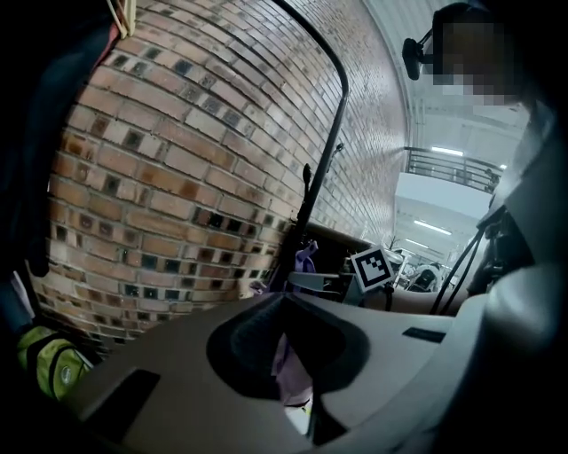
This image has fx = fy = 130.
Camera distance of point (297, 286)? Tell me briefly. 271 millimetres or so.
What is the depth value of point (337, 293)? Answer in a sentence. The depth is 225 millimetres.
how far between point (297, 286) and point (169, 229)
Tell me briefly. Estimated: 385 millimetres.
